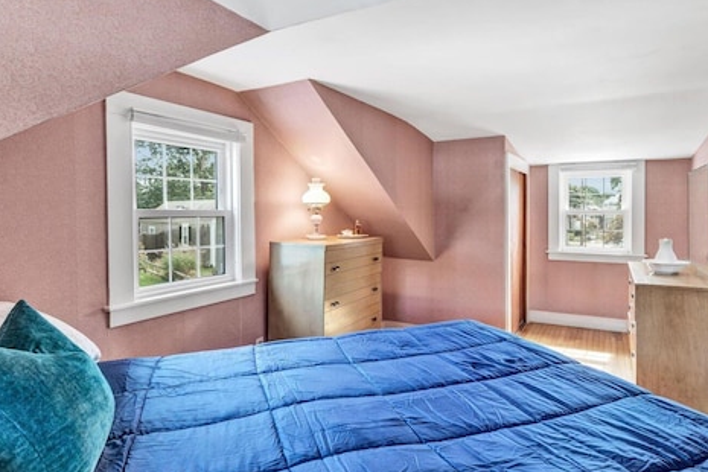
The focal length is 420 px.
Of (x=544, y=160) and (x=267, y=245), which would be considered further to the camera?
(x=544, y=160)

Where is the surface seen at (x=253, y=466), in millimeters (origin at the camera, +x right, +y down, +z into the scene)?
(-238, 556, 1044)

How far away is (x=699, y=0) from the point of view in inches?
58.4

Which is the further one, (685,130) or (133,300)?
(685,130)

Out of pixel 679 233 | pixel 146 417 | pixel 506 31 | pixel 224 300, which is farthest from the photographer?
pixel 679 233

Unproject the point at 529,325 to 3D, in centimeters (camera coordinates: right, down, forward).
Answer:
(204, 103, 473)

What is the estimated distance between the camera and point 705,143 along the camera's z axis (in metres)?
3.38

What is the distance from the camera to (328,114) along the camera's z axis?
290cm

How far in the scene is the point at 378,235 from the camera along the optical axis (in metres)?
4.27

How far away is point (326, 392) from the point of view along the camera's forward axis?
4.69 feet

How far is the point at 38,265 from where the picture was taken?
6.79 feet

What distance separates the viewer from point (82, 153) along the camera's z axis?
222cm

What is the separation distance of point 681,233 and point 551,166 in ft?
4.71

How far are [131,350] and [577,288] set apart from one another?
430cm

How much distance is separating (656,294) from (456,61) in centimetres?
189

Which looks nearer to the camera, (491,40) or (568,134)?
(491,40)

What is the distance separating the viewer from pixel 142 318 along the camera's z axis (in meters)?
2.51

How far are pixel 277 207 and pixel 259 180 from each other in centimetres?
29

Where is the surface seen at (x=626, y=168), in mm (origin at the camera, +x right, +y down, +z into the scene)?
(2928, -726, 4256)

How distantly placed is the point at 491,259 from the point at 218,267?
8.14 feet

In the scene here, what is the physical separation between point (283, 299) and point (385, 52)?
1985 millimetres

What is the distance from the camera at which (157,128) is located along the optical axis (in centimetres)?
255

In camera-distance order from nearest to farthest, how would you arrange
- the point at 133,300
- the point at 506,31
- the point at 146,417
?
the point at 146,417 → the point at 506,31 → the point at 133,300
